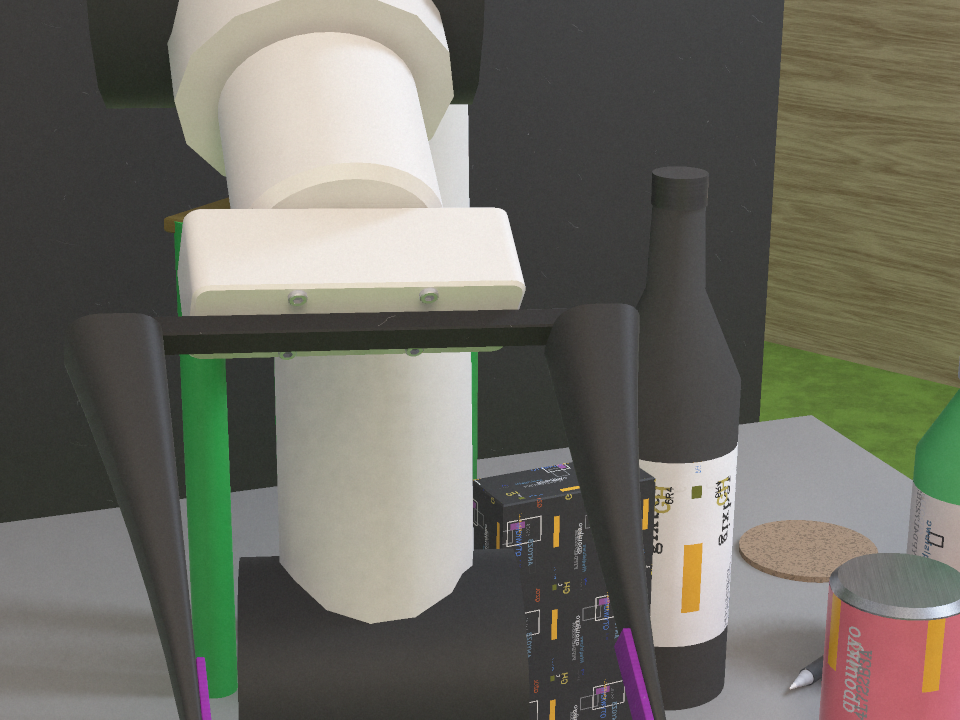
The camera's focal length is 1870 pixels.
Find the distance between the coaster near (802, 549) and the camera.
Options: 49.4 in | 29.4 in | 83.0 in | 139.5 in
49.4 in
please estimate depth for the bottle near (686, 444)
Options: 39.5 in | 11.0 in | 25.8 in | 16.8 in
39.5 in
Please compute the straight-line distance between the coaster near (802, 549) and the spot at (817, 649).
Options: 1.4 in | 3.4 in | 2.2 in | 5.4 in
5.4 in
